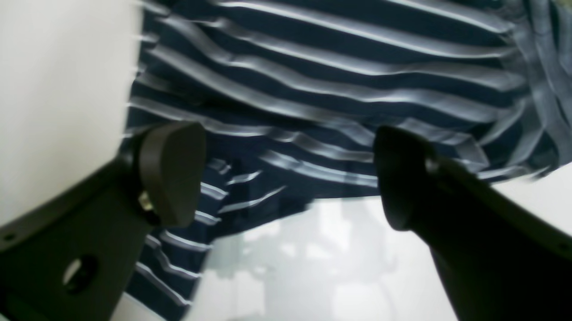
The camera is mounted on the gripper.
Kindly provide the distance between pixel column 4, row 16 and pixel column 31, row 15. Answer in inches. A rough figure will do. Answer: 1
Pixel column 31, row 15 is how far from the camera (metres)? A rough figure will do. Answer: 0.24
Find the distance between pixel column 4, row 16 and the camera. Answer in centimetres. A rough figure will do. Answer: 24
